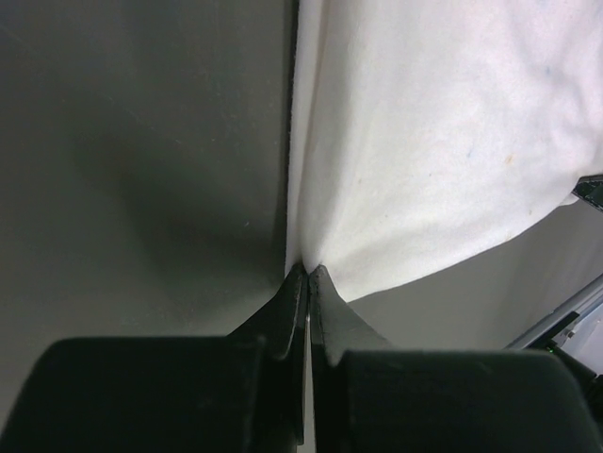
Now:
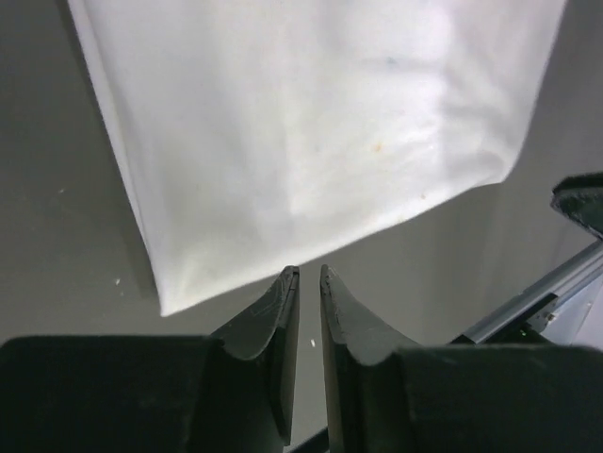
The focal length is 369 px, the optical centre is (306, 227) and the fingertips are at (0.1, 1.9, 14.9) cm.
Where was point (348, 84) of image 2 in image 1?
[512, 89]
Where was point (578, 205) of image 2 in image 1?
out of view
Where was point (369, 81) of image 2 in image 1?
[527, 89]
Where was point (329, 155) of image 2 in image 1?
[475, 162]
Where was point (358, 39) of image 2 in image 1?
[532, 44]
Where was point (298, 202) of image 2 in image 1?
[437, 209]
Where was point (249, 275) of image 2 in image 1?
[380, 282]
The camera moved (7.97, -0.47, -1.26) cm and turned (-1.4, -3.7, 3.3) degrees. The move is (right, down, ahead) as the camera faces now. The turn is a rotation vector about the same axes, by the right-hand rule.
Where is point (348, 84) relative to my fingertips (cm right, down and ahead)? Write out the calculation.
In image 1: (512, 89)
Lens distortion: small
With the camera's turn undone = (512, 89) rotated by (1.4, 3.7, -3.3) degrees = (538, 60)
Shift in x = 538 - 348 = 190 px
Pixels from centre = 538 - 306 = 232 px
Depth = (focal length · move right - pixels from centre · move ahead) / shift = (369 · 7.97 - 232 · (-1.26)) / 190 = (2940.93 - (-292.32)) / 190 = 3233.25 / 190 = 17.0 cm
Right of the camera = (x - centre x) · depth / focal length = (348 - 306) · 17.0 / 369 = 1.9 cm
Down from the camera = (y - centre y) · depth / focal length = (84 - 227) · 17.0 / 369 = -6.6 cm
Offset = (right, down, depth) - fingertips = (1.9, -6.6, 17.0) - (0.1, 1.9, 14.9) = (1.8, -8.5, 2.1) cm
Between the fingers? no
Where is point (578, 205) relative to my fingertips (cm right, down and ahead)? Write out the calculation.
In image 1: out of view, so can't triangulate
Estimated depth ≈ 19.3 cm
Right of the camera ≈ 14.5 cm
Down from the camera ≈ -1.2 cm
Offset = (right, down, depth) - fingertips = (14.5, -1.2, 19.3) - (0.1, 1.9, 14.9) = (14.4, -3.1, 4.4) cm
Between the fingers? no
